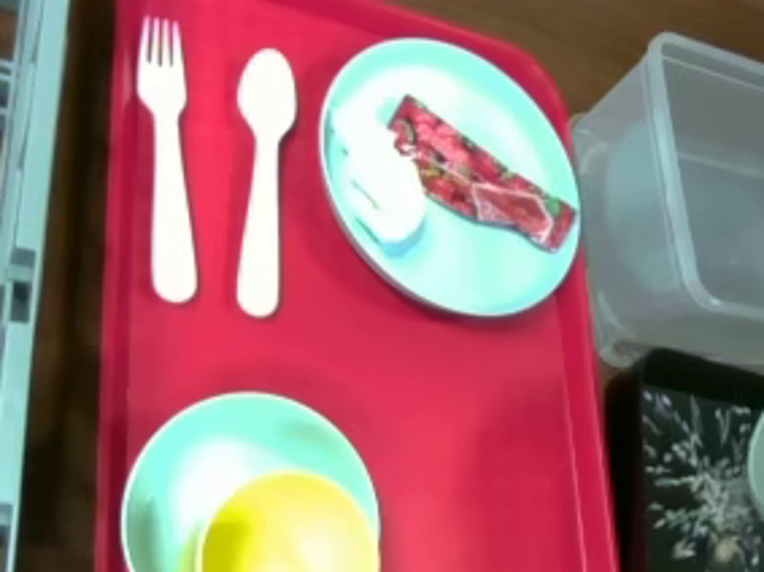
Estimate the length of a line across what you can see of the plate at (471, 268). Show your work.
Real span: about 18.3 cm
Edges: (340, 72), (554, 285)
Apparent span = sqrt((554 - 340)^2 + (285 - 72)^2) = 302 px
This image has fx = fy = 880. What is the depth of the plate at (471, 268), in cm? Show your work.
Depth = focal length * real span / apparent span = 880 * 18.3 / 302 = 53.3 cm
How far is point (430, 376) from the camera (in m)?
0.51
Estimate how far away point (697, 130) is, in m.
0.65
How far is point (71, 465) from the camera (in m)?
0.40
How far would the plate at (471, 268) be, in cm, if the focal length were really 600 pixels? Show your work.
Depth = focal length * real span / apparent span = 600 * 18.3 / 302 = 36.4 cm
